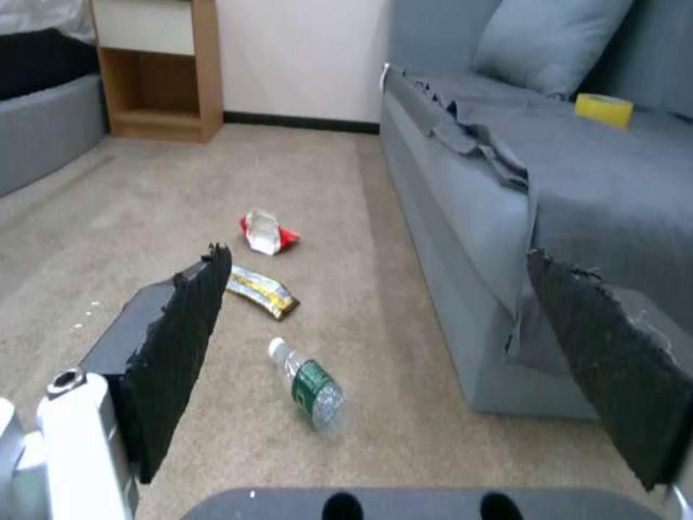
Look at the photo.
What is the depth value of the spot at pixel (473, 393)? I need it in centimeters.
59.9 cm.
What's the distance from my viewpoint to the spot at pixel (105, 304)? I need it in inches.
28.7 in.
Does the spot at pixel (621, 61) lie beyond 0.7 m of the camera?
Yes.
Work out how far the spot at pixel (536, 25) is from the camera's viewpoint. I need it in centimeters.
114.6 cm.
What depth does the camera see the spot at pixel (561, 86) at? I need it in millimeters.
1046 mm.
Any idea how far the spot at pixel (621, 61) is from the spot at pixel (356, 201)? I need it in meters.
0.886 m.
